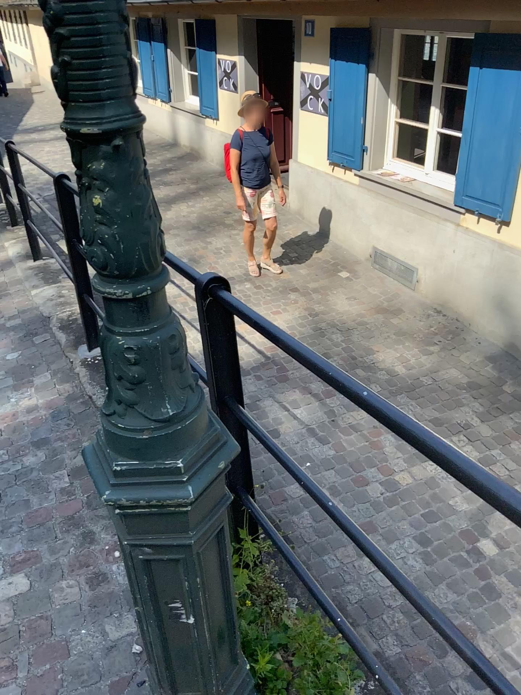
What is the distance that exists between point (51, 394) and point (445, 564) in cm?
226

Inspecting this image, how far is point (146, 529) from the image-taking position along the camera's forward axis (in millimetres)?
986

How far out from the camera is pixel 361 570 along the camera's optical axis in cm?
305

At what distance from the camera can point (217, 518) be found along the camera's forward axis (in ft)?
3.53

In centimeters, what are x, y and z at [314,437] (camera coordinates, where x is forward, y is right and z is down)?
(389, 36, 62)

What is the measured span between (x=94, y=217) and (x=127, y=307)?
134mm

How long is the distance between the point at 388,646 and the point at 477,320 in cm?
292

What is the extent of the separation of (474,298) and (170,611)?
431 cm

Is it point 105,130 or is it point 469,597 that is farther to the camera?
point 469,597

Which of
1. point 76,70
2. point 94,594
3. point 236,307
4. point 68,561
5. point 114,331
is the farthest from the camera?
point 68,561

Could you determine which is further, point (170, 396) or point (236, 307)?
point (236, 307)

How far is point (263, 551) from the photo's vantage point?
171 centimetres

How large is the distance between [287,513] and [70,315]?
75.1 inches

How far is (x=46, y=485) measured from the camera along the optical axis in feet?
7.50

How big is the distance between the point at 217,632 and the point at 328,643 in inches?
18.4

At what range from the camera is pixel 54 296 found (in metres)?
4.14

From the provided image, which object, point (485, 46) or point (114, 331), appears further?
point (485, 46)

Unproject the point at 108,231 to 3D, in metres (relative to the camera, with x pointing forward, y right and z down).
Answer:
(0.75, -0.20, -0.15)

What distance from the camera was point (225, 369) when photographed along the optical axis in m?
1.50

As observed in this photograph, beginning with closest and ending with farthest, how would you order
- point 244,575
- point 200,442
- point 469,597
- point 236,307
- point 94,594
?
point 200,442, point 236,307, point 244,575, point 94,594, point 469,597

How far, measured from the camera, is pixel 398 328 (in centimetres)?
495

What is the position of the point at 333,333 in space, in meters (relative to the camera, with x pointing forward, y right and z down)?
(4.99, 0.62, -0.10)

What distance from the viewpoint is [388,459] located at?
3.80 metres
